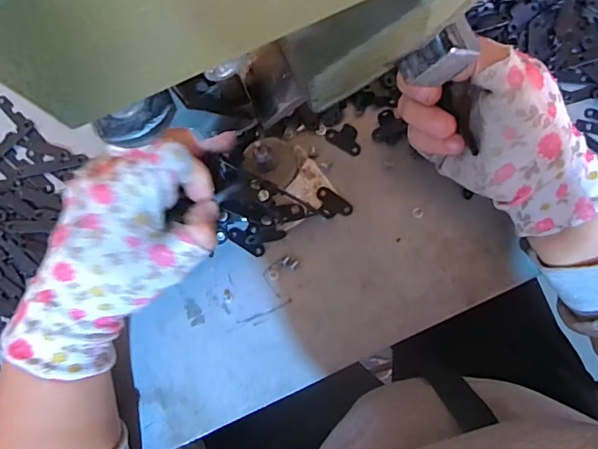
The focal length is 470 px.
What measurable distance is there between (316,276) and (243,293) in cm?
5.4

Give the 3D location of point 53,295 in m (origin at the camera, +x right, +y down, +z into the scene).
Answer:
(-0.133, 0.039, 0.262)

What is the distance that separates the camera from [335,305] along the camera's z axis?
0.335 metres

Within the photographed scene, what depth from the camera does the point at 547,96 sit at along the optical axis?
25.1 centimetres

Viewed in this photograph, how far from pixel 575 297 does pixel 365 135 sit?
18.2 cm

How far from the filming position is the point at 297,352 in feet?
1.087

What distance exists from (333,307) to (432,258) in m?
0.081

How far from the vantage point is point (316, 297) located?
33.7 centimetres

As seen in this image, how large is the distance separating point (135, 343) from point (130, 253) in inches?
4.18

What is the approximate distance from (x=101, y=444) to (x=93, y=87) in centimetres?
24.7

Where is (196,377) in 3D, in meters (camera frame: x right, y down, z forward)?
(-0.072, 0.108, 0.334)

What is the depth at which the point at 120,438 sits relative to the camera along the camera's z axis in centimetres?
29.9

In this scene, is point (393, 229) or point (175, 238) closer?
point (175, 238)

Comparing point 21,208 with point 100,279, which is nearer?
point 100,279

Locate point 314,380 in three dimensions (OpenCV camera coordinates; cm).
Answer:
(1.1, 10.9, 32.7)

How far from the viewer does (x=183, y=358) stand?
337 mm

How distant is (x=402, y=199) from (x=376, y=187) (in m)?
0.021

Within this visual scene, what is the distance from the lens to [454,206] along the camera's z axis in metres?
0.342

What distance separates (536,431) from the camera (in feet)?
0.975

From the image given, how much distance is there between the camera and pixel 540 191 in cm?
27.4

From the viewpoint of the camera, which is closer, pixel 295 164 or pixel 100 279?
pixel 100 279
